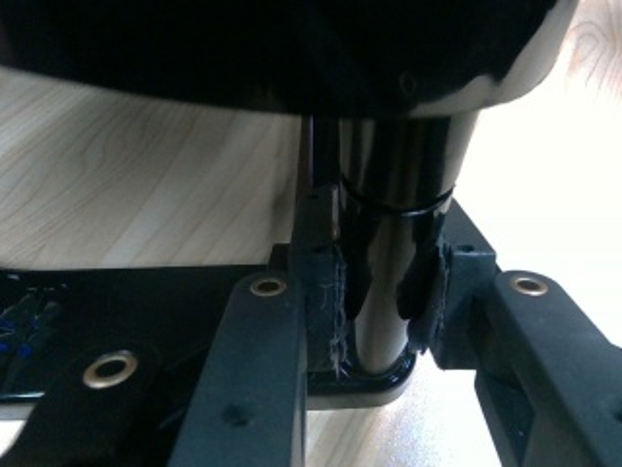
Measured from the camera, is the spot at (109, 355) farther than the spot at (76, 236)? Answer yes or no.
no
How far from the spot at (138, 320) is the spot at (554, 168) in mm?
155
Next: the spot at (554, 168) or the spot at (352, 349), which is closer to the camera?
spot at (352, 349)
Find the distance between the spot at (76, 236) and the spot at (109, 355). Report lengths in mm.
104
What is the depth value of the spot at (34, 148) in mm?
180
